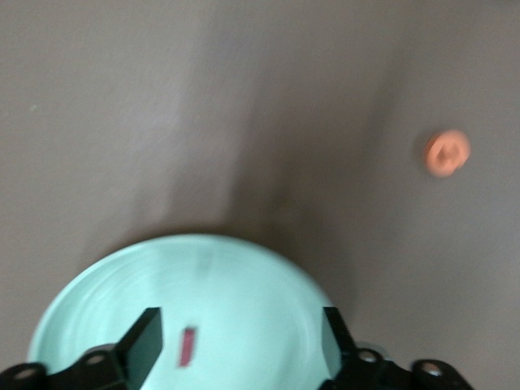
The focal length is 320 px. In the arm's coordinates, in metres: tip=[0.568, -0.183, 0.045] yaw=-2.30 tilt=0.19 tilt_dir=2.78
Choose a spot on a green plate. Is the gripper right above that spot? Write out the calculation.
Green plate: pixel (252, 305)
Spot straight below the gripper: (242, 277)
Error right in the image ≈ 0.006 m
Error up in the image ≈ -0.022 m
Image right, in the arm's axes = (cos(yaw), sin(yaw)) = (cos(-2.30), sin(-2.30)) = (-0.666, -0.746)
Image up, in the arm's axes = (-sin(yaw), cos(yaw)) = (0.746, -0.666)
Move = error right × image right + error up × image up = 0.006 × (-0.666, -0.746) + (-0.022) × (0.746, -0.666) = (-0.020, 0.010) m
Goal = tip + move = (0.568, -0.183) + (-0.020, 0.010) = (0.548, -0.173) m
Length of the move = √((-0.020)² + 0.010²) = 0.022 m
Lined up (within 0.02 m)? 0.022 ≥ 0.02, so no
